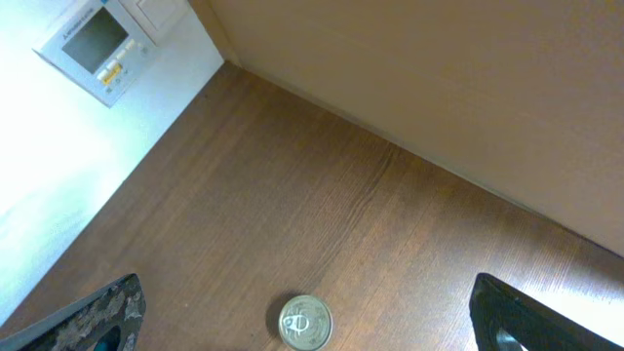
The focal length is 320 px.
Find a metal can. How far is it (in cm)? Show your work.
Location: (306, 322)
Edge pixels: (279, 323), (332, 323)
Size in pixels = 332 − 279 = 53 px
Real size ≈ 7.6 cm
Depth = focal length × real size / size in pixels = 320 × 7.6 / 53 = 45.9 cm
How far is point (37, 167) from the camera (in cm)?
46.2
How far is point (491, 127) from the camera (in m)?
0.384
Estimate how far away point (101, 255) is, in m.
0.562
